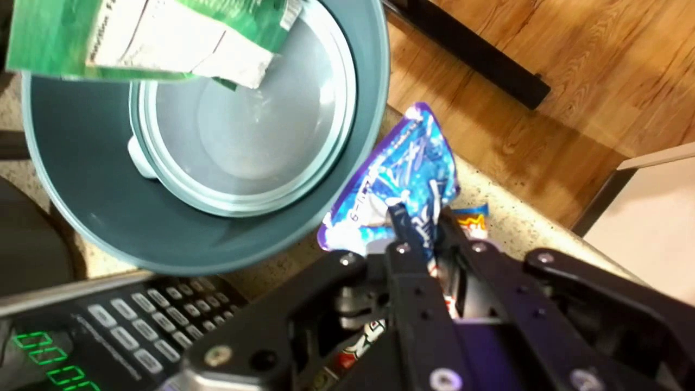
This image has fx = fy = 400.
Checking: how far is the spot at (x=364, y=260) from my camera right now?
=> That's 4.9 in.
Which one is closer up, the spot at (x=658, y=209) or the blue sachet seen at (x=402, y=173)?
=> the blue sachet seen at (x=402, y=173)
how far away is the spot at (x=605, y=183) from the camera in this shot
=> Looks like 45.3 in.
Tell me the distance from the viewpoint to the spot at (x=611, y=340).
=> It's about 4.2 in away.
Camera-to-spot at (x=544, y=107) range?
=> It's about 46.8 in away.
The spot at (x=415, y=349) or the spot at (x=263, y=148), which one's closer?
=> the spot at (x=415, y=349)
If you measured straight from the blue sachet seen at (x=402, y=173) to the spot at (x=605, y=183) with a ruler, what would you get?
=> Roughly 47.8 in.
